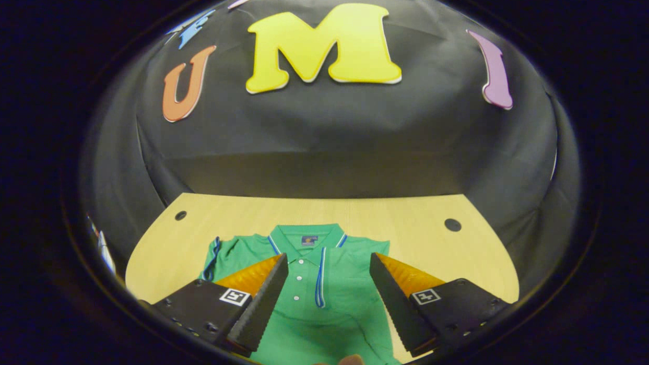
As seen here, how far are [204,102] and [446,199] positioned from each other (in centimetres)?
79.3

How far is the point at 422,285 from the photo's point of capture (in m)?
0.07

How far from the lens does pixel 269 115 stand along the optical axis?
33.1 cm

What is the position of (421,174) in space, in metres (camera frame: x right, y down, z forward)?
(0.257, -0.025, 0.390)

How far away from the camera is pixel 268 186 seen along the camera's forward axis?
18.08 inches

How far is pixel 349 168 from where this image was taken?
39.4cm

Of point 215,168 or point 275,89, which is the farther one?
point 215,168

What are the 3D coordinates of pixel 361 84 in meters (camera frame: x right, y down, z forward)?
(0.071, -0.221, 0.273)

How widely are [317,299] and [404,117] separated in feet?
1.38

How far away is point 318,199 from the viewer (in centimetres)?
48.5

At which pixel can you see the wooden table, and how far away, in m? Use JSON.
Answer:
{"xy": [422, 243], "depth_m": 0.307}

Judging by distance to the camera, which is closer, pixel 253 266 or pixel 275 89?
pixel 253 266

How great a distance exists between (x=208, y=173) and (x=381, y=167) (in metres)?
0.52

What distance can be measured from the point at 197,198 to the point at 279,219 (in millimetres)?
372

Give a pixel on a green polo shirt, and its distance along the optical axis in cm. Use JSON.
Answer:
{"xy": [328, 301], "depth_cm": 20.8}

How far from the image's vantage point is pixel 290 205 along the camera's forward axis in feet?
1.52

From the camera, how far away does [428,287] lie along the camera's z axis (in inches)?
2.71

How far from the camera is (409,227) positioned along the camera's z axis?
35.7 cm

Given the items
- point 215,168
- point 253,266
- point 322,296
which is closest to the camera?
point 253,266
